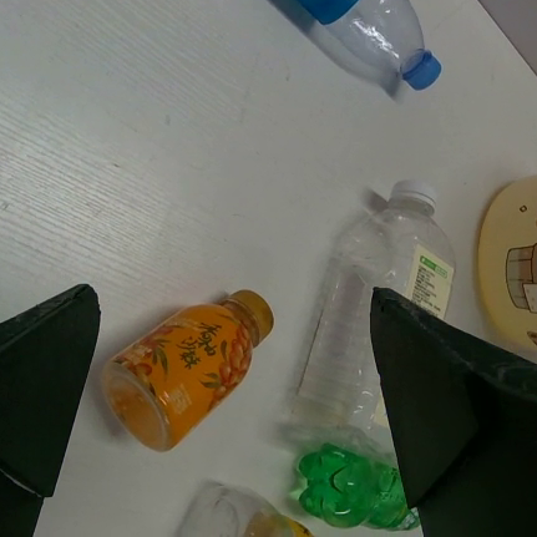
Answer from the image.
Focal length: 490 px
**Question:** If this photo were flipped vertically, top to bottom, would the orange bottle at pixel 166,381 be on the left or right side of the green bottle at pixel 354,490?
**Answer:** Left.

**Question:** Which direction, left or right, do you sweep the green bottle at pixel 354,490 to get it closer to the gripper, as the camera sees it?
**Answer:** Left.

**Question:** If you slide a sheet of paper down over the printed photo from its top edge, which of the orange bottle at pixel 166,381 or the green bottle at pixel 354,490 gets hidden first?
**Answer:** The orange bottle.

